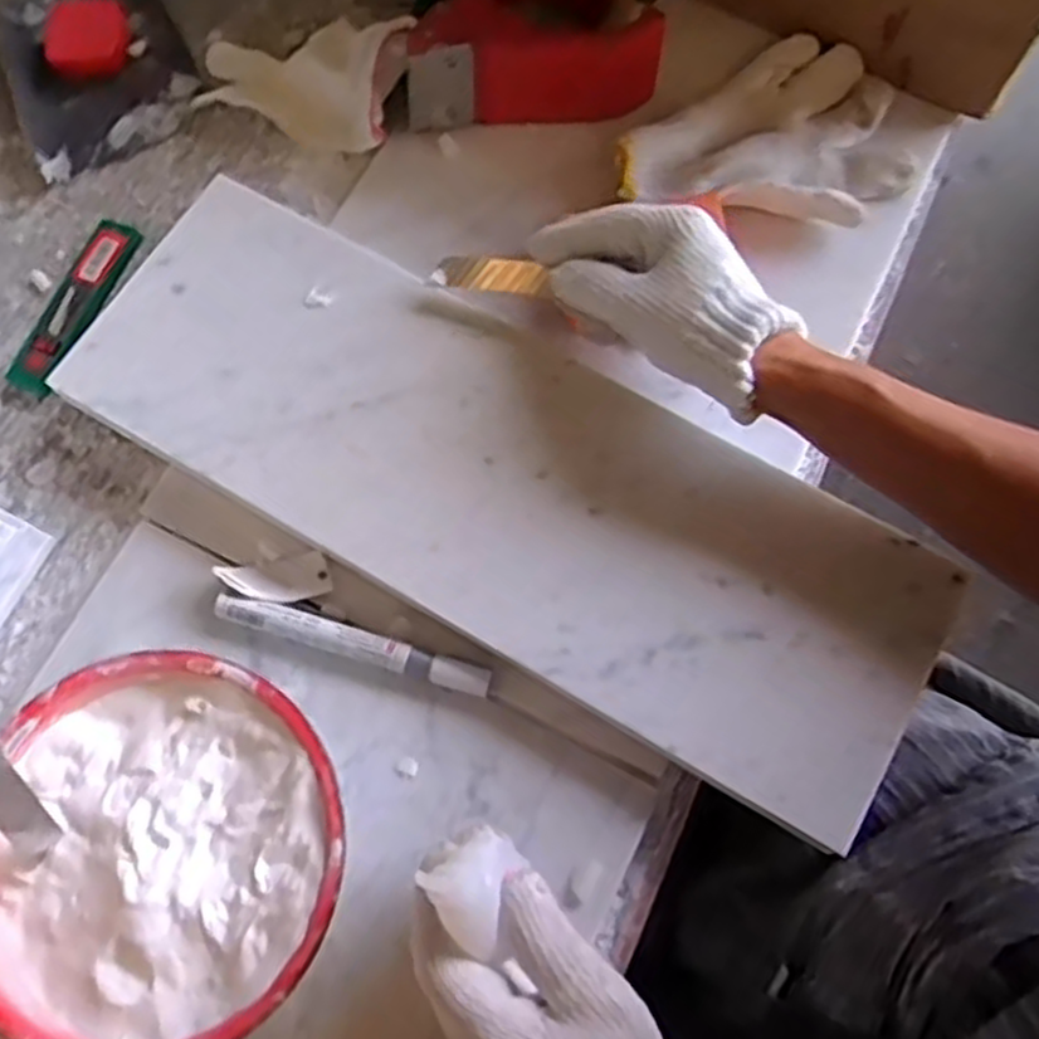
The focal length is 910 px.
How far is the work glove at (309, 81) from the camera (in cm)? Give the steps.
Edges: (206, 67), (405, 67)
Real size parallel to the image plane: about 12.3 cm
Size in pixels = 405 - 206 = 199 px
Distance from the camera = focal length * real size / size in pixels = 910 * 12.3 / 199 = 56.2 cm
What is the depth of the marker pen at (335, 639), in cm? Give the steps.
Edges: (216, 600), (489, 686)
Real size parallel to the image plane: about 14.2 cm
Size in pixels = sqrt((489 - 216)^2 + (686 - 600)^2) = 286 px
Distance from the camera = focal length * real size / size in pixels = 910 * 14.2 / 286 = 45.2 cm
